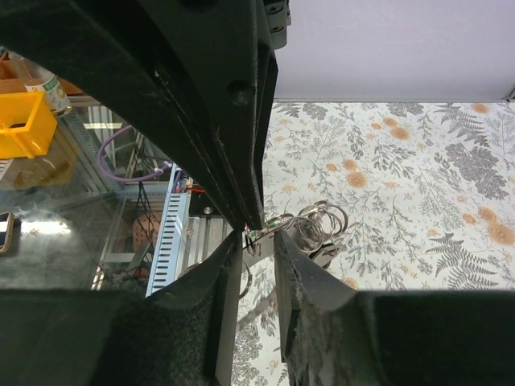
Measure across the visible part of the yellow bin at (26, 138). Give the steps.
Physical size ≈ 13.5 cm
Edge pixels: (28, 92), (28, 157)
Size in pixels = 157 - 92 = 65 px
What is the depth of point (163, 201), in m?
0.59
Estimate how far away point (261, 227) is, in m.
0.15
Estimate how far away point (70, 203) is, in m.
0.58
